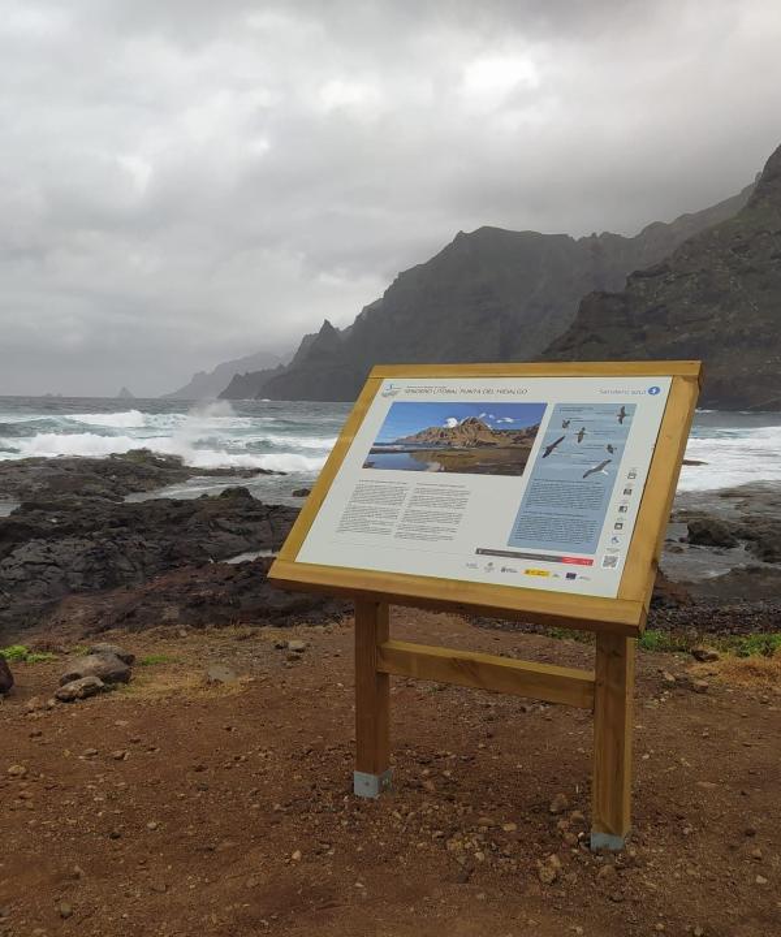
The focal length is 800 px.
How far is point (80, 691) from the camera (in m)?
5.137
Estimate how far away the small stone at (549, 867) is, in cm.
307.8
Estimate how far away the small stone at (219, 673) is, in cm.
562.7
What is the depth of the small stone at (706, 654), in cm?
605.7
